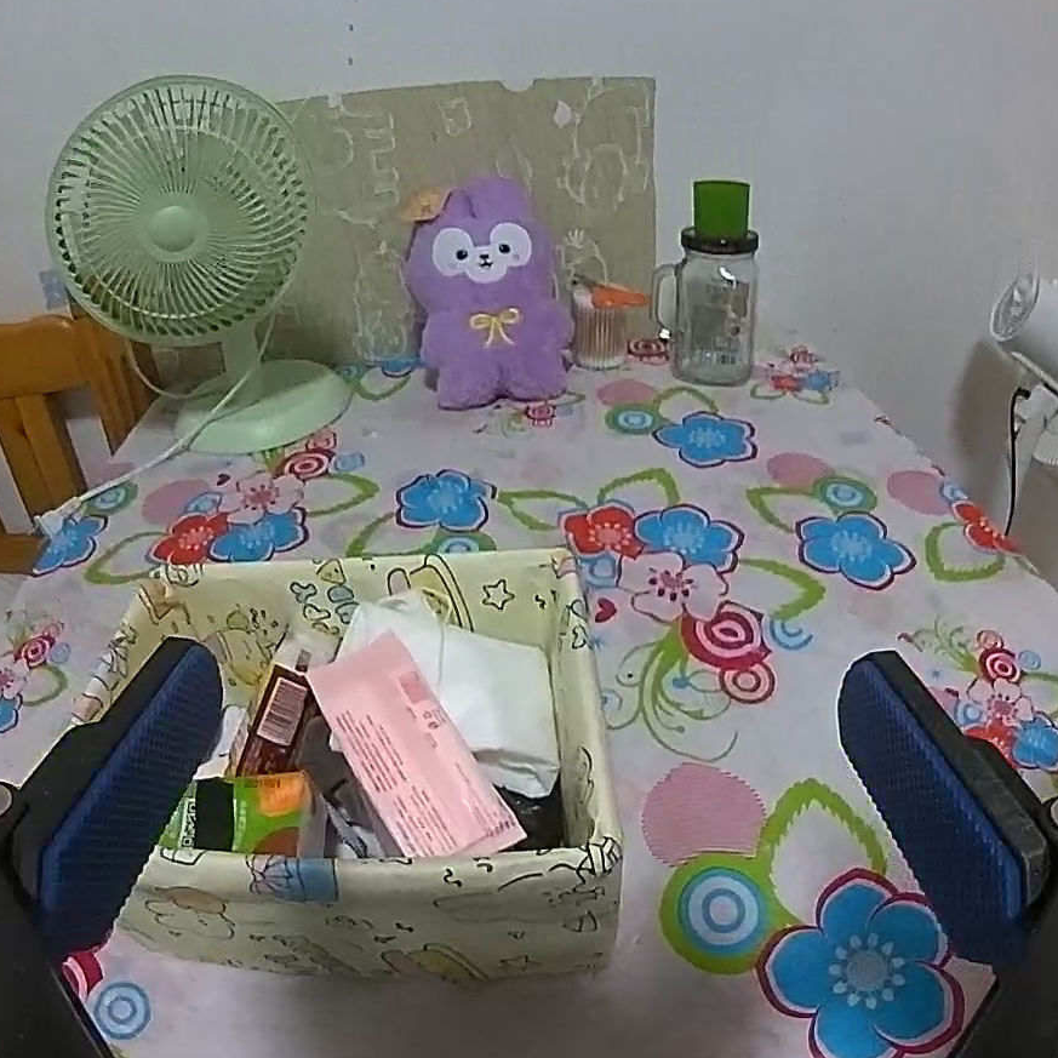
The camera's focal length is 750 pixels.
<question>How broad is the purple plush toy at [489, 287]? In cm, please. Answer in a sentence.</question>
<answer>I'd put it at 13.1 centimetres.</answer>
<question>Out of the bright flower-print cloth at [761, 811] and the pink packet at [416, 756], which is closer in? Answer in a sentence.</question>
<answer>The pink packet is nearer.</answer>
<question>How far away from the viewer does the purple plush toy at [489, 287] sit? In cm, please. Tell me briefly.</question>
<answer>About 65.3 centimetres.</answer>
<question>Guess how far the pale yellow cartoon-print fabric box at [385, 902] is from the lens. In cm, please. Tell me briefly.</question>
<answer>Close to 18.8 centimetres.</answer>
